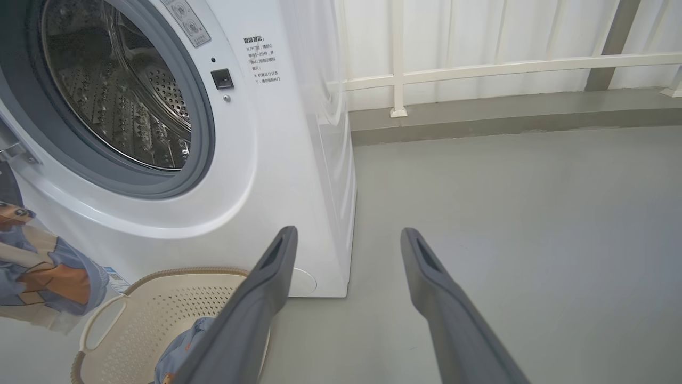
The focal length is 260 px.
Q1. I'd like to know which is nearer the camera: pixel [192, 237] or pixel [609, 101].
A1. Looks like pixel [192, 237].

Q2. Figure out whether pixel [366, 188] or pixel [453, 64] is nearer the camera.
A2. Should be pixel [366, 188].

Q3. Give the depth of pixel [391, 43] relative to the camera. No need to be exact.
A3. It's about 957 mm away.

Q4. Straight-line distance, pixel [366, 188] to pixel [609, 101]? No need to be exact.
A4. Around 988 mm, point to point.

